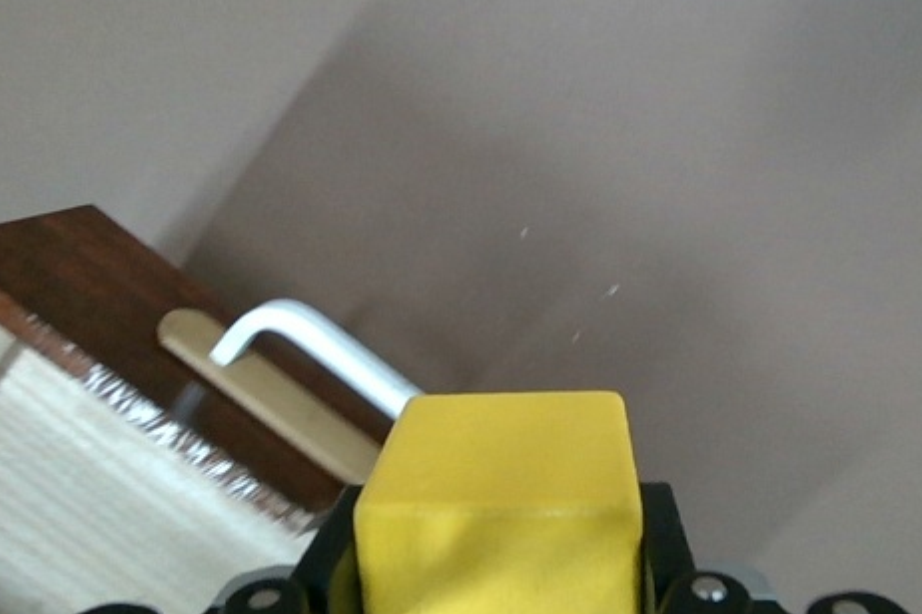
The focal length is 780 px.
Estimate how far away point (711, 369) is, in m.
0.414
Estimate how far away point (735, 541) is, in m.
0.437
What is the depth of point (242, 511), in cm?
31.3
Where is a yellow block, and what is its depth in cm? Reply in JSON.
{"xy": [497, 521], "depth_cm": 13.1}
